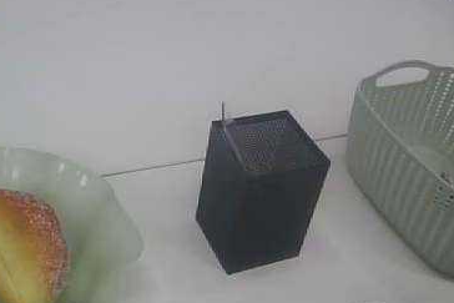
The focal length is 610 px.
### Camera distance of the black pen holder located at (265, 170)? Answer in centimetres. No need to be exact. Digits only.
45

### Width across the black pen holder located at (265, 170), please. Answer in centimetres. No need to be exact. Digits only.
9

